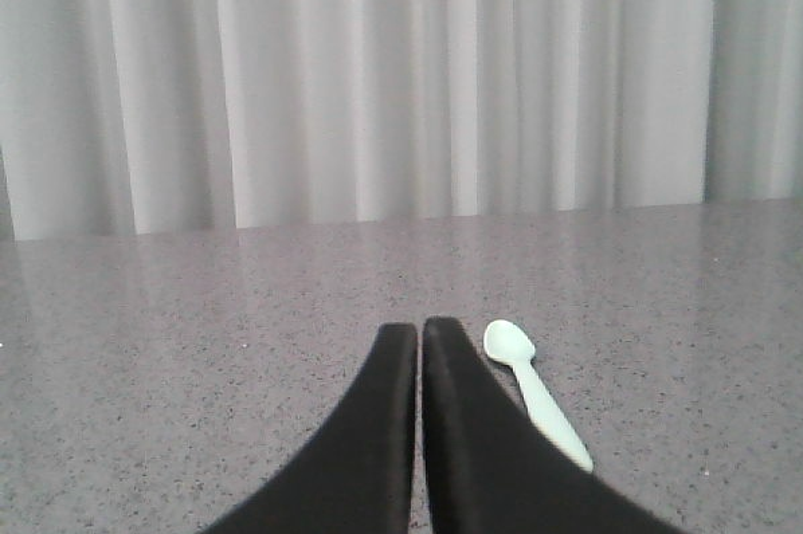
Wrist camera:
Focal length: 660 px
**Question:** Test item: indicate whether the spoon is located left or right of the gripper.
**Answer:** right

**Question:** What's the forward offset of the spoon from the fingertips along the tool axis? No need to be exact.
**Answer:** 27cm

